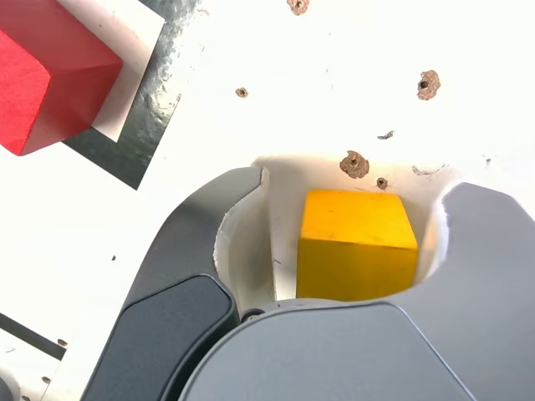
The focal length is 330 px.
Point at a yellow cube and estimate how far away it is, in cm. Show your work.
Pixel: (359, 242)
Opposite edges: (297, 243), (418, 249)
Size in the image = sqrt((418 - 297)**2 + (249 - 243)**2) = 121 px
Real size ~ 3.9 cm
Distance = focal length * real size / size in the image = 330 * 3.9 / 121 = 10.6 cm
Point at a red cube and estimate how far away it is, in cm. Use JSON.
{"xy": [46, 75], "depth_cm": 10.3}
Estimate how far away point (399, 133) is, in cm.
12.9
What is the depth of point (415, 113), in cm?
12.5
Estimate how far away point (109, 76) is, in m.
0.135
